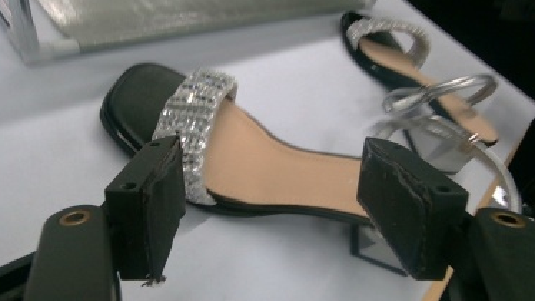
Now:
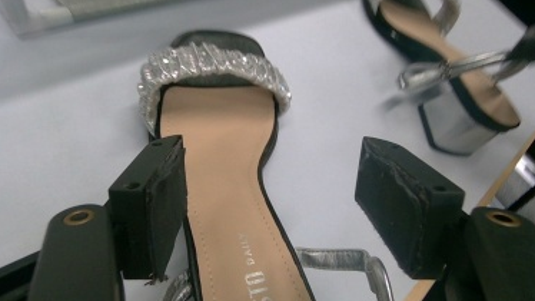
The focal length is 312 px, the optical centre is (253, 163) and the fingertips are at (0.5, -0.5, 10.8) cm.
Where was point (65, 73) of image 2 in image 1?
[70, 97]
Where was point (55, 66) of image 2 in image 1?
[61, 91]
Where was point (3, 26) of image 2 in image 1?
[12, 55]
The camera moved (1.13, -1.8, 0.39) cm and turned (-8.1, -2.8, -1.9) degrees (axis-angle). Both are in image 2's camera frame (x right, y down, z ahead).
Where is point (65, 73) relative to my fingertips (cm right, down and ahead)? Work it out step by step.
Same point in image 1: (70, 97)
Lens distortion: small
Without the rotation = (70, 97) rotated by (8.1, 2.8, 1.9) degrees = (86, 46)
Shift in y = 46 - 73 = -27 px
Pixels from centre = 46 - 163 = -117 px
Depth = (focal length · move down - pixels from centre · move ahead) / shift = (312 · (-1.8) - (-117) · 0.39) / (-27) = (-561.6 - (-45.63)) / (-27) = -515.97 / (-27) = 19.1 cm
Right of the camera ≈ -11.7 cm
Down from the camera ≈ -5.6 cm
Offset = (right, down, depth) - fingertips = (-11.7, -5.6, 19.1) - (0.5, -0.5, 10.8) = (-12.2, -5.1, 8.3) cm
Would closing now pinch that exact spot? no
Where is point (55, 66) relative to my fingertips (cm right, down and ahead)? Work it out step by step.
Same point in image 1: (61, 91)
Lens distortion: small
Without the rotation = (61, 91) rotated by (8.1, 2.8, 1.9) degrees = (77, 39)
Shift in y = 39 - 66 = -27 px
Pixels from centre = 39 - 163 = -124 px
Depth = (focal length · move down - pixels from centre · move ahead) / shift = (312 · (-1.8) - (-124) · 0.39) / (-27) = (-561.6 - (-48.36)) / (-27) = -513.24 / (-27) = 19.0 cm
Right of the camera ≈ -12.2 cm
Down from the camera ≈ -6.0 cm
Offset = (right, down, depth) - fingertips = (-12.2, -6.0, 19.0) - (0.5, -0.5, 10.8) = (-12.7, -5.5, 8.2) cm
Would closing now pinch that exact spot? no
